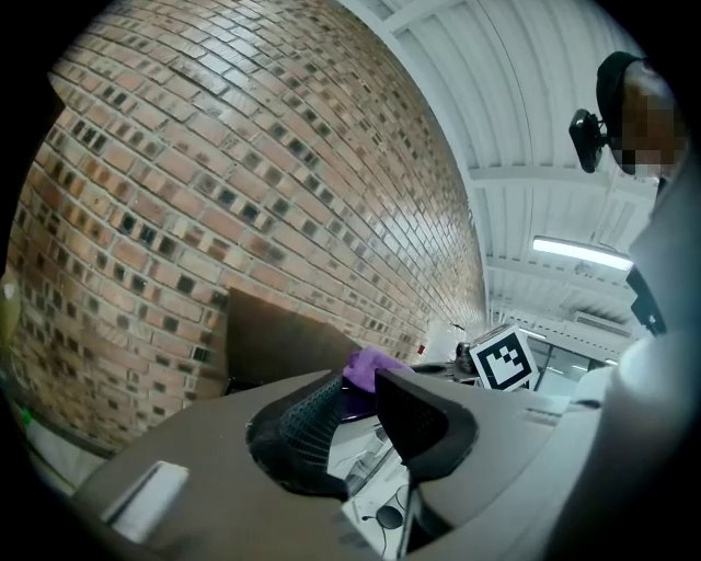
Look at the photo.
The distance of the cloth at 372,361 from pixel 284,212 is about 0.441 m.
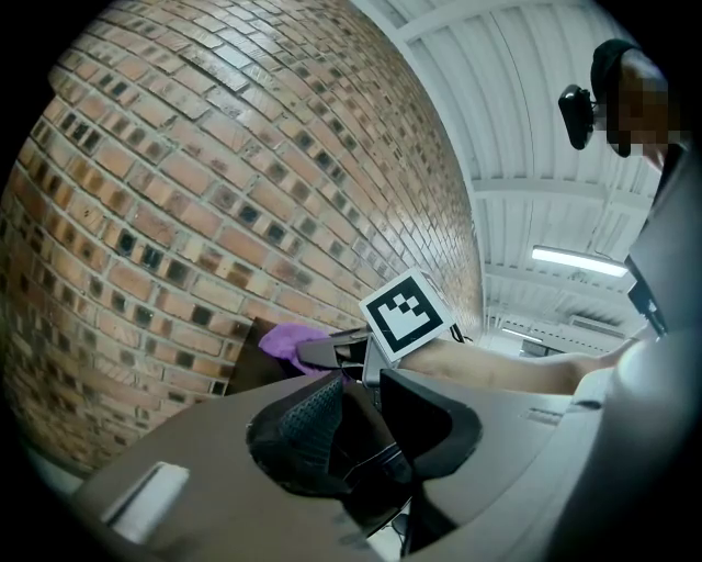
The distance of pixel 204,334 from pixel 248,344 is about 0.110 m.
